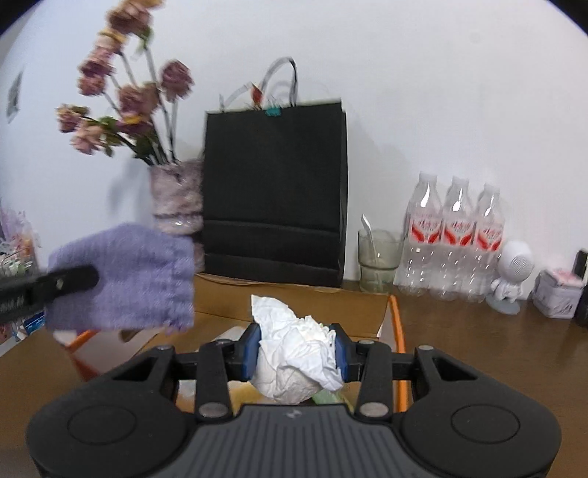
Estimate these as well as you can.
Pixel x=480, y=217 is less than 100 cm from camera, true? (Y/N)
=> Y
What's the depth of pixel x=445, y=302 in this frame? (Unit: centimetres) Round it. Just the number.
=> 46
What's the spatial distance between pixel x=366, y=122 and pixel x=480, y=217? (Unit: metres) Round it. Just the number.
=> 0.27
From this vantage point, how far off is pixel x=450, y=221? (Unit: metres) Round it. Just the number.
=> 0.41
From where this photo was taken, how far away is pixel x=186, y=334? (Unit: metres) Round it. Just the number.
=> 0.37
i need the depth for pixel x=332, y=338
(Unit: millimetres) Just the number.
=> 122
